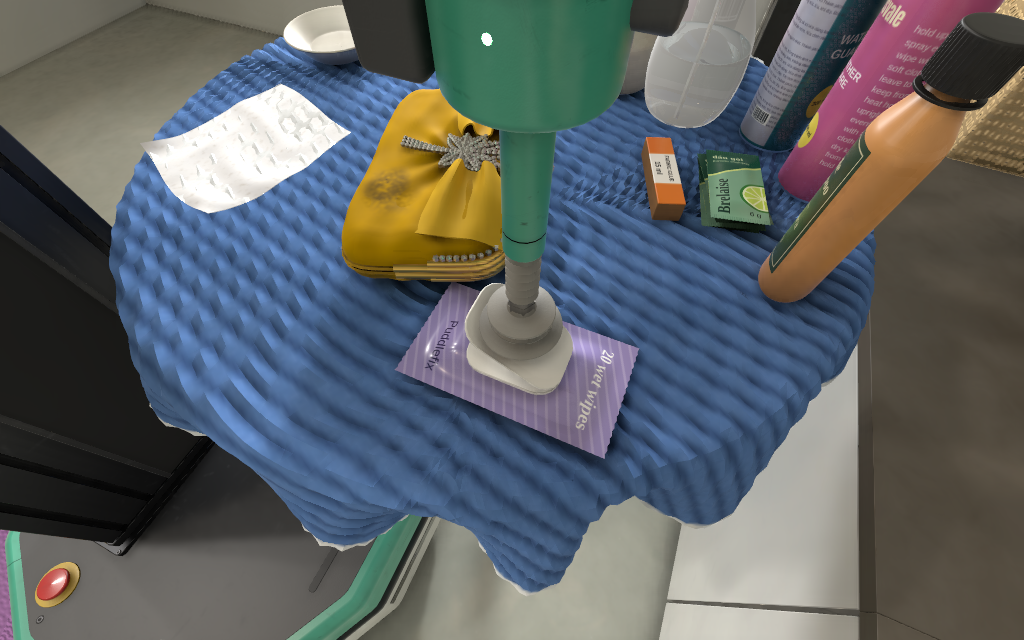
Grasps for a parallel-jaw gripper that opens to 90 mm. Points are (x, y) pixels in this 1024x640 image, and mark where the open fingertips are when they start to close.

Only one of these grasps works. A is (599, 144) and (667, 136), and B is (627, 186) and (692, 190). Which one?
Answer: B

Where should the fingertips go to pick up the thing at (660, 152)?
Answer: [[633, 182], [685, 184]]

